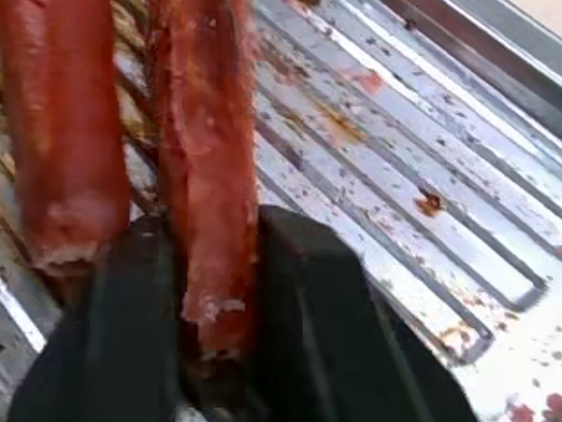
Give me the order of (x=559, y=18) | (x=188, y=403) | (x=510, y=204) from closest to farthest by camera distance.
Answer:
(x=188, y=403), (x=510, y=204), (x=559, y=18)

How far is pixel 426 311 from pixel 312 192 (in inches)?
0.95

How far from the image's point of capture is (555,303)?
10.8 cm

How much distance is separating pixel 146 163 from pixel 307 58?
0.119 ft

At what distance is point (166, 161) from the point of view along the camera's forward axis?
9.7 centimetres

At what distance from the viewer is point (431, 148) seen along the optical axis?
0.393 feet

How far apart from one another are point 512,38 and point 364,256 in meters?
0.05

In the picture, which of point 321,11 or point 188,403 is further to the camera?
point 321,11

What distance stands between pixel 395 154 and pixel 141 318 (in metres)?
0.06

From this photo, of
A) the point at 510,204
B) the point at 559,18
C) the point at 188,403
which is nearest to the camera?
the point at 188,403

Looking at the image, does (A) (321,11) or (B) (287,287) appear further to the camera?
(A) (321,11)

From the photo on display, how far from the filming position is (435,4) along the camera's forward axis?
0.435ft

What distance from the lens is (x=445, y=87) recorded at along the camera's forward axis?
127 mm

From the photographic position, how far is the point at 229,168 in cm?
9.5

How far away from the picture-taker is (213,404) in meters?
0.09

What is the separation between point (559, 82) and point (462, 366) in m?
0.05

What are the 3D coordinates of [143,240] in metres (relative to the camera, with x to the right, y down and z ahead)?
(-0.018, 0.004, 0.089)

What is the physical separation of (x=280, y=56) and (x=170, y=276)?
0.06 metres

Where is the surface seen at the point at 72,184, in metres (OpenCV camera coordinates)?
(-0.029, -0.004, 0.095)

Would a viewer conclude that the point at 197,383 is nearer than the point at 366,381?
No

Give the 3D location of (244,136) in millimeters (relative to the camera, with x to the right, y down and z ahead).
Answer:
(-5, -10, 98)

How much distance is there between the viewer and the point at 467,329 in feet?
0.34

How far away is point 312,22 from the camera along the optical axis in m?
0.13
